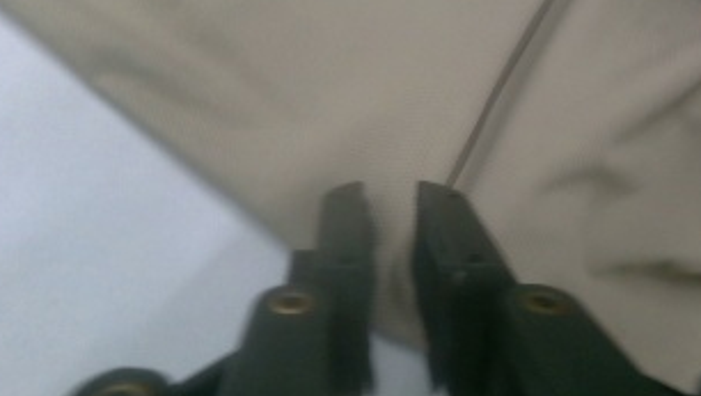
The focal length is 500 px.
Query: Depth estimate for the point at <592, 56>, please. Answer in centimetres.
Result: 14.5
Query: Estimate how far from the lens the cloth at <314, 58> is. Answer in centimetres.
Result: 13.3
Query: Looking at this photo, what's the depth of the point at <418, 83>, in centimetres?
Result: 13.2
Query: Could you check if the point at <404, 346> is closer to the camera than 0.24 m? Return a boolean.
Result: true
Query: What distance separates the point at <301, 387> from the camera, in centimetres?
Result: 5.6
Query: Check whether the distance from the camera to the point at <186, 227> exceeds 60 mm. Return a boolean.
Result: true
